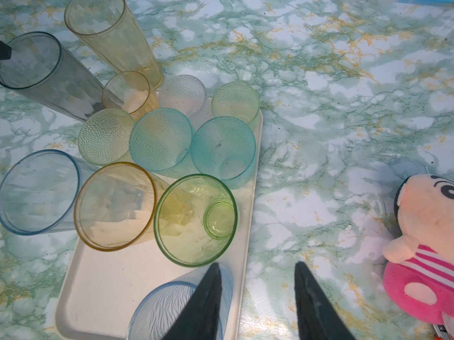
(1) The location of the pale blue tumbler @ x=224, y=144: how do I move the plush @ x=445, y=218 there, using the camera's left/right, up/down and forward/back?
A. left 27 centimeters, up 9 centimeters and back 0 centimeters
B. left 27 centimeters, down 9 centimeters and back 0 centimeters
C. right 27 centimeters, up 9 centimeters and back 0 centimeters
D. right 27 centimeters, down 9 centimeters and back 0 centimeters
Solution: A.
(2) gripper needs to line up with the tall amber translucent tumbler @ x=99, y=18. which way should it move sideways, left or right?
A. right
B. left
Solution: B.
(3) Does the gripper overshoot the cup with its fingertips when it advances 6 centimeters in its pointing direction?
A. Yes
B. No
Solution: B.
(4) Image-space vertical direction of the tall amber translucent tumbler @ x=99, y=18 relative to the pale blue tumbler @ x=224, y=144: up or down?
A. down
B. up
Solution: B.
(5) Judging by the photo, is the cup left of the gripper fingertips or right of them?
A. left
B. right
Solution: A.
